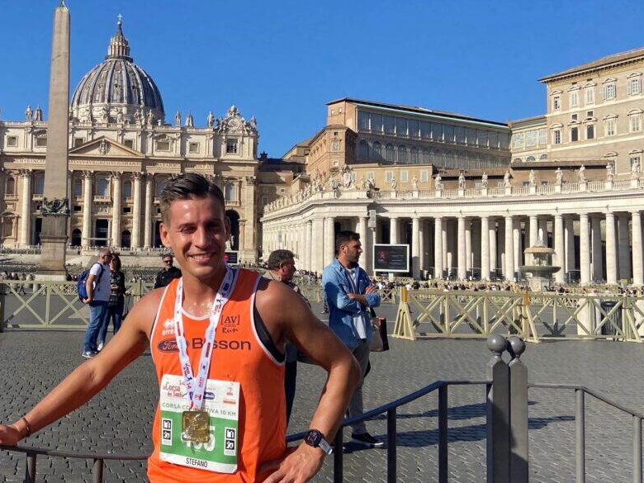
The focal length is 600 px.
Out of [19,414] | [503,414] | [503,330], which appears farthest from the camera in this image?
[503,330]

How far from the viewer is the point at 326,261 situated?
4255 cm

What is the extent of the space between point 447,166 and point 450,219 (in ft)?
110

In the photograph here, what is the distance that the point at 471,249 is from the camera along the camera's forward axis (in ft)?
159

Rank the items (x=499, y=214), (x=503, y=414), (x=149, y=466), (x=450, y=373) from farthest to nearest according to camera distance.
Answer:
1. (x=499, y=214)
2. (x=450, y=373)
3. (x=503, y=414)
4. (x=149, y=466)

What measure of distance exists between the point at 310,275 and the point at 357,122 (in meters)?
34.1

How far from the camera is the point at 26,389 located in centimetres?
694

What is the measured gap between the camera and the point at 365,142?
68207 millimetres

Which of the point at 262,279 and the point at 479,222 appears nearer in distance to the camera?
the point at 262,279

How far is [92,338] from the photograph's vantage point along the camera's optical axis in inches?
373

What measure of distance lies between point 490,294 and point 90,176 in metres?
71.6

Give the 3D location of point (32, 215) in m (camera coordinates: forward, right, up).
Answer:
(75.31, -37.25, 3.30)

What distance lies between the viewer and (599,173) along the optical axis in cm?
4966

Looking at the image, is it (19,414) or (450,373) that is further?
(450,373)

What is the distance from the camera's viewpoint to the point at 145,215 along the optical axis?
256 ft

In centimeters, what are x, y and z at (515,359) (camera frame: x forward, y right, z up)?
(297, 93, -57)

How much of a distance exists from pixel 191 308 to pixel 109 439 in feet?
12.4

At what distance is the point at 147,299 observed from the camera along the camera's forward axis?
2116mm

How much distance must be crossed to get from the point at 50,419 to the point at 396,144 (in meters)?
70.7

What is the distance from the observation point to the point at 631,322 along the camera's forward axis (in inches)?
562

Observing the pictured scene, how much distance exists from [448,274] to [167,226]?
41.4 meters

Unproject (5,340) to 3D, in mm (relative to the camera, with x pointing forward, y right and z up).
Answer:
(11124, -6039, -1892)

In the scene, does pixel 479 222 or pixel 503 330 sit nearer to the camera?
pixel 503 330
